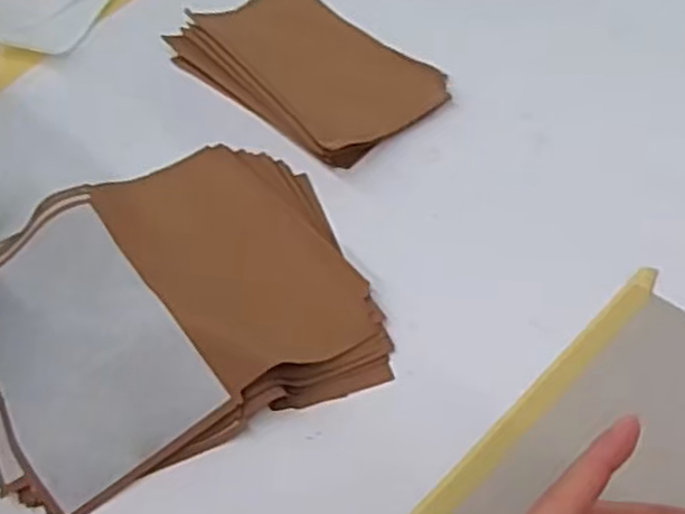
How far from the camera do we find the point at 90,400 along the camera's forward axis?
17.40 inches

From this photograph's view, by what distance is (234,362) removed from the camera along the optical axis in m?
0.46

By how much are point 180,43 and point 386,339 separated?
1.054ft

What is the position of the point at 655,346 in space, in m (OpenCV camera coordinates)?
(0.182, 0.053, 0.474)

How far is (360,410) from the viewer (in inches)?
18.19

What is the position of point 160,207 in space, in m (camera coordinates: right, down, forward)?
(-0.120, -0.031, 0.532)

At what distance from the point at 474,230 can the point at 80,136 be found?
1.008 ft

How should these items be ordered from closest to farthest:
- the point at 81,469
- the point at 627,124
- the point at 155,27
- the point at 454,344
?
the point at 81,469, the point at 454,344, the point at 627,124, the point at 155,27

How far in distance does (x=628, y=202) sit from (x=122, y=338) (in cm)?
33.6

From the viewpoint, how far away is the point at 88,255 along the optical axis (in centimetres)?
49.6

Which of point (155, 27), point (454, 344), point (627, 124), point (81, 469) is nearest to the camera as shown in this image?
point (81, 469)

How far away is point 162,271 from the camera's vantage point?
1.604ft

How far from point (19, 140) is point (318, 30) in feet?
0.81

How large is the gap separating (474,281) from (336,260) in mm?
88

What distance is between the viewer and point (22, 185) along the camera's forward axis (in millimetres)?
589

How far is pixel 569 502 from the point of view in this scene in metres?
0.29

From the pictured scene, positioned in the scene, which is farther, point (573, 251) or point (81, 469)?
point (573, 251)

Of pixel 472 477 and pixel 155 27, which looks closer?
pixel 472 477

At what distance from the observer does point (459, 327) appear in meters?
0.49

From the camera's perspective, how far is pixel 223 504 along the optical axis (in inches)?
16.59

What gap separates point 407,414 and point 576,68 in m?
0.31

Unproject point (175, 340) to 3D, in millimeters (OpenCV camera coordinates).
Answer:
(-96, 49, 457)

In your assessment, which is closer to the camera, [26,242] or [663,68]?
[26,242]
